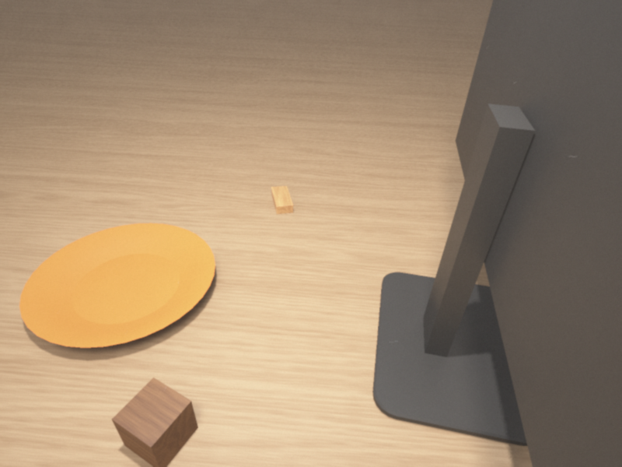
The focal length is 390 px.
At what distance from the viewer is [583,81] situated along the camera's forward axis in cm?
23.2

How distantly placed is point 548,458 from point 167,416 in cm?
28.9

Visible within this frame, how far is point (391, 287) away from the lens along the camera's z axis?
539mm

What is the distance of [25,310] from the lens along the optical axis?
46.5 cm

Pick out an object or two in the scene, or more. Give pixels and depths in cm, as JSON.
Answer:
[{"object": "block", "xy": [281, 200], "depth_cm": 69.8}, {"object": "plate", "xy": [117, 285], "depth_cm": 53.1}, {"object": "monitor", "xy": [528, 248], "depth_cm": 27.4}, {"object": "cube", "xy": [156, 423], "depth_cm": 33.9}]

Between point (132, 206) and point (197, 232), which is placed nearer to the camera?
point (197, 232)

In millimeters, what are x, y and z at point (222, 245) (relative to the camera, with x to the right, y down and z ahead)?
(-138, 19, 615)

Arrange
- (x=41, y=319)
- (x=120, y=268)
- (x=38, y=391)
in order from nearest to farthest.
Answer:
(x=38, y=391) → (x=41, y=319) → (x=120, y=268)

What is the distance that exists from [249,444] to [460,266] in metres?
0.26

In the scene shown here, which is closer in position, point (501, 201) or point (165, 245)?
point (501, 201)

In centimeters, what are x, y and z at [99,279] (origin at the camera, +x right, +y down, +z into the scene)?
(-28.9, 6.3, 53.8)

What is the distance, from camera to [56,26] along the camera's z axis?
1.99 meters

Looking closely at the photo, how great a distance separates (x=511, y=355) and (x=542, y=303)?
5.4 cm

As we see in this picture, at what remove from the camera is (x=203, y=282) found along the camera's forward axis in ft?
1.71

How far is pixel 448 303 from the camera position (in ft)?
1.32

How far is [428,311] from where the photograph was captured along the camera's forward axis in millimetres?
470

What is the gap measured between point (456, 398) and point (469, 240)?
0.17 m

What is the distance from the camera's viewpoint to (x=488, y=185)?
0.32m
